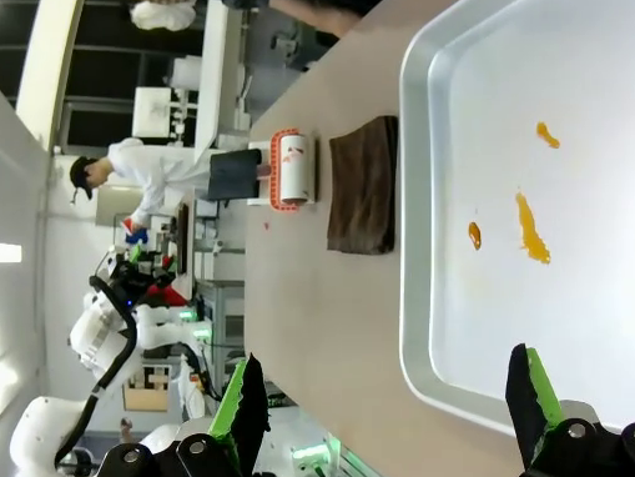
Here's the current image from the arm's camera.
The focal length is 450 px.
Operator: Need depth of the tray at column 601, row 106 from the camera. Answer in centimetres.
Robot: Around 25.4 cm.
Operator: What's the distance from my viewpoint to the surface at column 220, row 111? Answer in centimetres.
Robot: Around 189.9 cm.
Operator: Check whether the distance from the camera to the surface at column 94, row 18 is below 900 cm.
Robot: Yep.
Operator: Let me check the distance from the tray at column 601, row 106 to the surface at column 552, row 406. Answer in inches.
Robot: Somewhere around 9.5 in.
